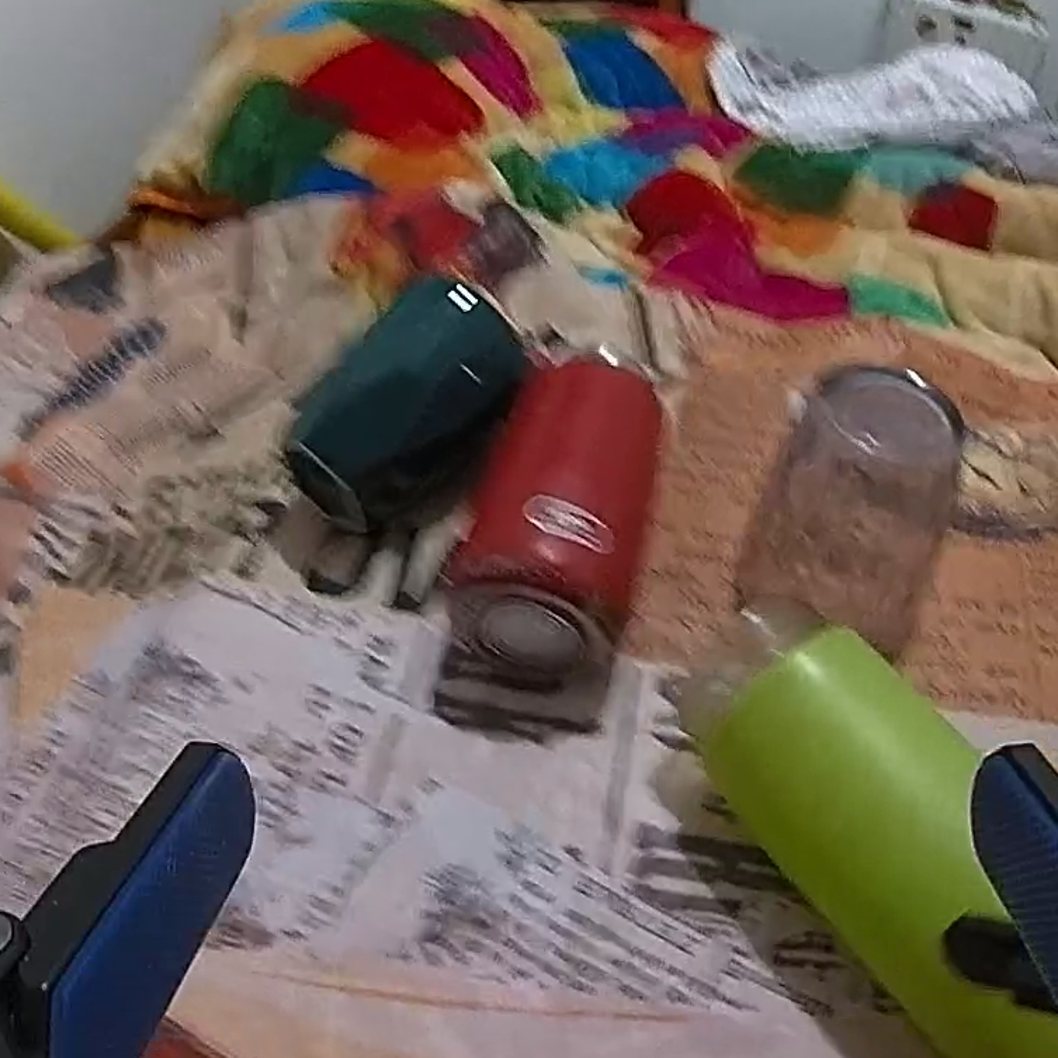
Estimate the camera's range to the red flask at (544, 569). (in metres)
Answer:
about 0.242 metres
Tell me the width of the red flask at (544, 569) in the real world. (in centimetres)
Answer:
about 5.5 centimetres
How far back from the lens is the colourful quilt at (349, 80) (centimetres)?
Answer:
about 66.4 centimetres
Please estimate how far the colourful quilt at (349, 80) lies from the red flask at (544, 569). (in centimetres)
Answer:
about 61.2 centimetres
